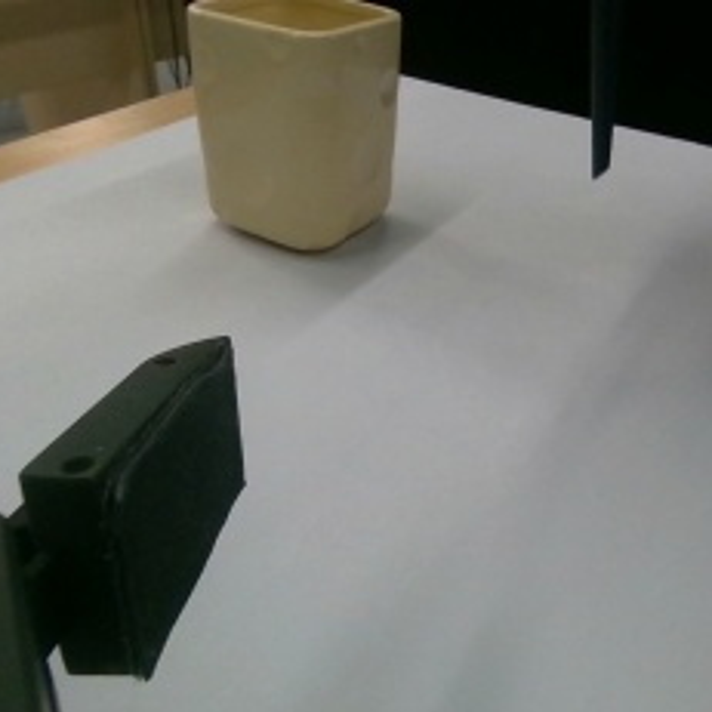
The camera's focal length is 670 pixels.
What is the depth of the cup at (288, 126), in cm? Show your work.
Physical size: about 9.8 cm
Edges: (198, 126), (396, 126)
Size in the image = 396 - 198 = 198 px
Depth = focal length * physical size / size in the image = 670 * 9.8 / 198 = 33.2 cm
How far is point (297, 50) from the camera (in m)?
0.289
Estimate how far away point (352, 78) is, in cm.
30.8
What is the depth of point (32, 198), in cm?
37.8
